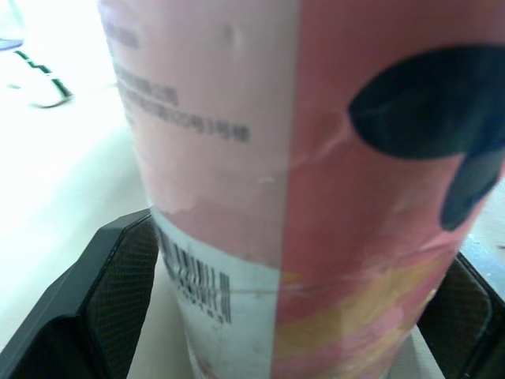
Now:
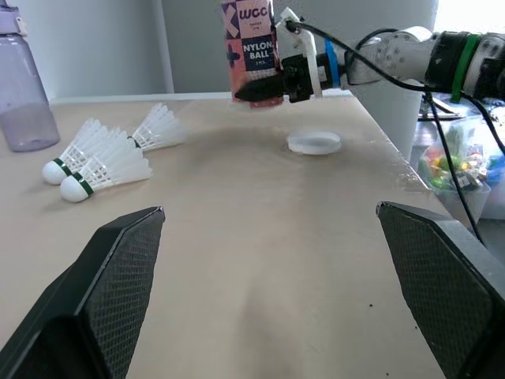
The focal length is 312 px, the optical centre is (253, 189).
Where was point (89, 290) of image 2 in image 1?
on the gripper
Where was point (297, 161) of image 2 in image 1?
hidden
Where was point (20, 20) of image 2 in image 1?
out of view
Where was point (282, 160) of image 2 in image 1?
hidden
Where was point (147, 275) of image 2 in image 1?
on the gripper
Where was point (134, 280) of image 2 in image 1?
on the gripper
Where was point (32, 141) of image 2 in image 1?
out of view
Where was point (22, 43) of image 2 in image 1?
out of view
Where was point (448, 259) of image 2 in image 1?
on the gripper
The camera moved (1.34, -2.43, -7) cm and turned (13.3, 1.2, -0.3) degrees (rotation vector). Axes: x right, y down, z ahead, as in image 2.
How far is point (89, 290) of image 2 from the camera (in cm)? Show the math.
Match in image 1: it moves with the camera, so can't triangulate
Estimated depth ≈ 5.9 cm
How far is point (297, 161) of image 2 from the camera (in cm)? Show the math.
Match in image 1: hidden, so can't triangulate
Estimated depth ≈ 36.2 cm
